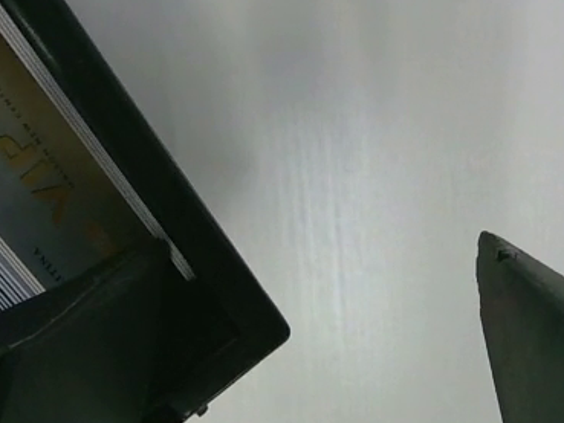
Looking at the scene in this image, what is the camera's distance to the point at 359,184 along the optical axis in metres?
0.223

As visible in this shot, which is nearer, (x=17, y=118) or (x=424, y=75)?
(x=17, y=118)

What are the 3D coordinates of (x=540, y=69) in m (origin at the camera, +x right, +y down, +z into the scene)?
(0.106, -0.059, 0.237)

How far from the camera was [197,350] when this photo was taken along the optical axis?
0.452ft

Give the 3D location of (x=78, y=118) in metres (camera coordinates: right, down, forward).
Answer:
(-0.041, -0.019, 0.121)

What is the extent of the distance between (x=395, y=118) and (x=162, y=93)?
86 millimetres

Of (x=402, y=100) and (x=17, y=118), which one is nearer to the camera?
(x=17, y=118)

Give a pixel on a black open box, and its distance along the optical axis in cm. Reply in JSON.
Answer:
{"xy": [220, 293], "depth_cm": 13.6}

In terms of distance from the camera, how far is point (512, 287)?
0.117 meters

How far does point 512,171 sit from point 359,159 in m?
0.071

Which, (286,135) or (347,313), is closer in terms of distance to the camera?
(286,135)

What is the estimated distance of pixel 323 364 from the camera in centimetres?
23.4

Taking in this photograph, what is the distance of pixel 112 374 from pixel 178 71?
0.365 ft

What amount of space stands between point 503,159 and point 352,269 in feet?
0.257

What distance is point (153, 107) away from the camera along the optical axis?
195mm

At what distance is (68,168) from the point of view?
137 mm

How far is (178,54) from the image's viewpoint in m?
0.193

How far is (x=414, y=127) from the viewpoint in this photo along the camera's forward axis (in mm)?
225
